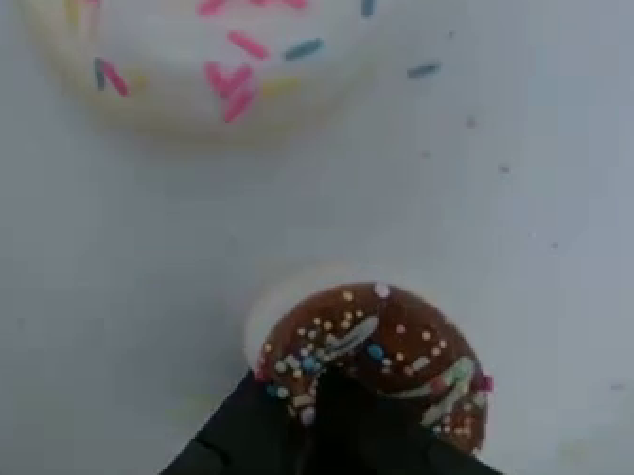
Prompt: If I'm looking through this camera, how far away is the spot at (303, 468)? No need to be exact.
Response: approx. 9 cm

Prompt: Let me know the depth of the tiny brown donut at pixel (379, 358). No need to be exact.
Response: approx. 9 cm

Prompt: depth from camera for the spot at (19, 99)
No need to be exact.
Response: approx. 8 cm

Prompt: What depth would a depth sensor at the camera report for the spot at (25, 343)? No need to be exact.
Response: approx. 9 cm

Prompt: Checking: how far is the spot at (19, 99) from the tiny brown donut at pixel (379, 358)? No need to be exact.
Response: approx. 6 cm

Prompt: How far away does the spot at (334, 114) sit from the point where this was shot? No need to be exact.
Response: approx. 9 cm

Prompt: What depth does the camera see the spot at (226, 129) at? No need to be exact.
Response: approx. 9 cm

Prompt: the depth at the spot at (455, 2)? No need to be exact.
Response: approx. 9 cm

